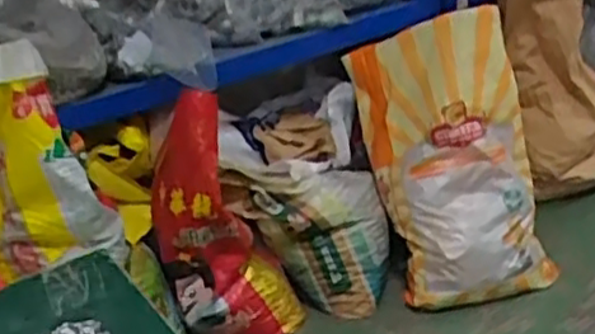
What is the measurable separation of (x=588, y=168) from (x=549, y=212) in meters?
0.171

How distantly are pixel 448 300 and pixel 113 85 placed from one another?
35.11 inches

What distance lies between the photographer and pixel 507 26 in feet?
6.554

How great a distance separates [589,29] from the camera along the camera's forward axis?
7.530ft

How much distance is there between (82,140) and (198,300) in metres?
0.433

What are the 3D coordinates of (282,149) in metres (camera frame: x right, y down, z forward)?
(-0.035, -0.042, 1.958)

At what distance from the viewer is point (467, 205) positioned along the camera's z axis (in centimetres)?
181.0

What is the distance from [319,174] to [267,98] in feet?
0.948

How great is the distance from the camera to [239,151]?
6.836 feet

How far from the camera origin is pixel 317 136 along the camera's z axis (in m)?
2.081

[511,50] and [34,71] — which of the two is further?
[511,50]

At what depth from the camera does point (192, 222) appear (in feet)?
5.705

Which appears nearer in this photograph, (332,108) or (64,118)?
(64,118)

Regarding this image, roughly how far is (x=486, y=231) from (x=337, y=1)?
0.683 meters

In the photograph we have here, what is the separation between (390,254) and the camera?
1957 mm

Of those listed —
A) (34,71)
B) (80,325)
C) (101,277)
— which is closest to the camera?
(80,325)

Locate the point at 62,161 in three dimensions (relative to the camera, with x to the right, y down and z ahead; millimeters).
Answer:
(-439, -9, 1543)

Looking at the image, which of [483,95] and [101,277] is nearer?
[101,277]

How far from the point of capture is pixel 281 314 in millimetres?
1902

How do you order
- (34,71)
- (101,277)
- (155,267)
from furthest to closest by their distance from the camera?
1. (155,267)
2. (34,71)
3. (101,277)

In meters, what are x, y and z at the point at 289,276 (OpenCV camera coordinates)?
(-0.020, 0.270, 2.023)

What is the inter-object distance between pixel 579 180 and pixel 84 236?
4.409 ft

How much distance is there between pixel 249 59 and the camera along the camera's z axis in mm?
1932
